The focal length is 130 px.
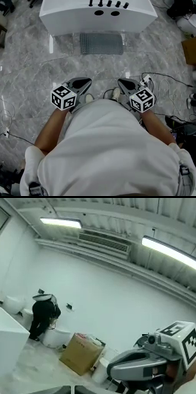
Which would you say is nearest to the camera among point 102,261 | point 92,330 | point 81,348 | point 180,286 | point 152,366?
point 152,366

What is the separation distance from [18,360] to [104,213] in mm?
2692

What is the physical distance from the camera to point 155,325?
2936 millimetres

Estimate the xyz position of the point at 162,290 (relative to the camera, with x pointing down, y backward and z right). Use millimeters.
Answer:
(-163, -3145, 1563)

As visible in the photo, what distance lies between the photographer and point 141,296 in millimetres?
3194

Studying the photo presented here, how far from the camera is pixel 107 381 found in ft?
7.334

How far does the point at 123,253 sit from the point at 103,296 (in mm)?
1132

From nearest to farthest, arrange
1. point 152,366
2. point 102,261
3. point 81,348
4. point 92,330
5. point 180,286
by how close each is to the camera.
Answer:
point 152,366 → point 81,348 → point 180,286 → point 92,330 → point 102,261

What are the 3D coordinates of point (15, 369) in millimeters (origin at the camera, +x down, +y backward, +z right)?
(869, -1182, -984)

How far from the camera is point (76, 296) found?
3.482 metres

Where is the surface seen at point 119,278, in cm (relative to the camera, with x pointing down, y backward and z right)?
(-46.5, -342.5, 54.9)

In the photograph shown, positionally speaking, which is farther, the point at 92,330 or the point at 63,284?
the point at 63,284

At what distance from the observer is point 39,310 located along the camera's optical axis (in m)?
2.392

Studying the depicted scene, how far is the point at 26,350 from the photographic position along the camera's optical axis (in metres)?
1.809

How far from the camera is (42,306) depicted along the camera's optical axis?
240.4cm

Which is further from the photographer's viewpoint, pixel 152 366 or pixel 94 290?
pixel 94 290

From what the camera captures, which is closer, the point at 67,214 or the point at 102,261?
the point at 67,214

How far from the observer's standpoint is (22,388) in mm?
964

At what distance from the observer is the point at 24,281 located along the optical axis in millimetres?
4073

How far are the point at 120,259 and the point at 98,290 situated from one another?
93.9cm

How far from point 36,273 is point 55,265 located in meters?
0.716

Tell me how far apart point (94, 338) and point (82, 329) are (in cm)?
50.0

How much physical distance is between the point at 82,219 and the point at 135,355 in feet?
10.393
